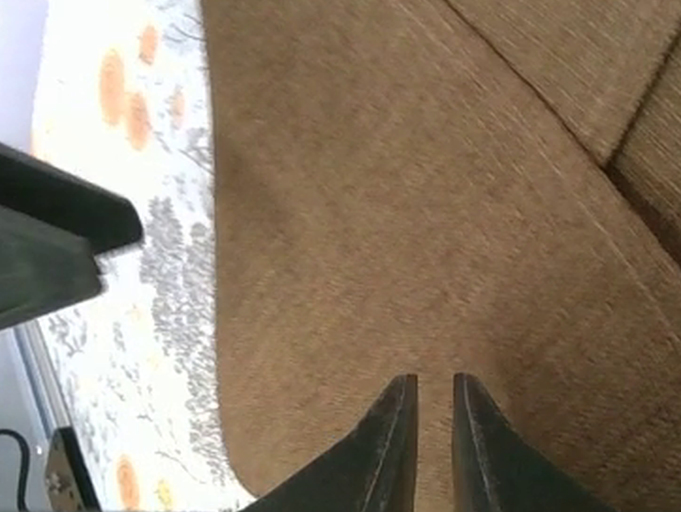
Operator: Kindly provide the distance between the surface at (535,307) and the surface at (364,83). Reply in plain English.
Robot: Approximately 8.4 cm.
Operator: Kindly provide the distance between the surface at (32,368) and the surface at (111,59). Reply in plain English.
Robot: Approximately 28.7 cm.
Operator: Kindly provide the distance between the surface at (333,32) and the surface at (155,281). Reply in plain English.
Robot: Approximately 19.7 cm.
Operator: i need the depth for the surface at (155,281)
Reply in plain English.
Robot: About 37.7 cm.
